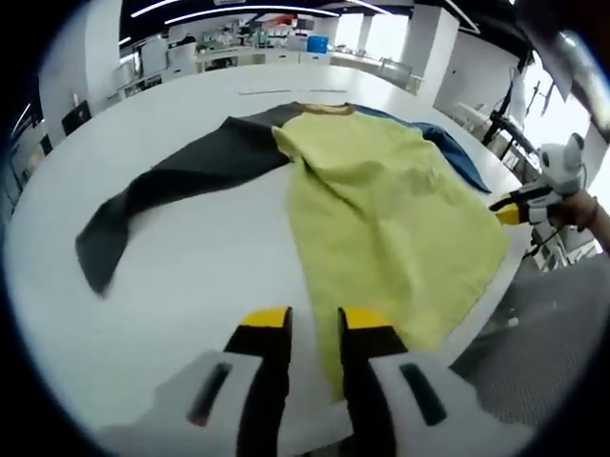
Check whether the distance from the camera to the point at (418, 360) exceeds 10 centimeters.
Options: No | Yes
No
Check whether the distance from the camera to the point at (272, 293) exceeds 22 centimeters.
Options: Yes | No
No
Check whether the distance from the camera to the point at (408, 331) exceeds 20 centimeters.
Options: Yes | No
No
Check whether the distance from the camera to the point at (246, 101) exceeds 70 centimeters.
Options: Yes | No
No
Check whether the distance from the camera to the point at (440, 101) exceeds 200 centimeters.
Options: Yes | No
Yes
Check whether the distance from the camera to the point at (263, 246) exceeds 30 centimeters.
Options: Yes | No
No
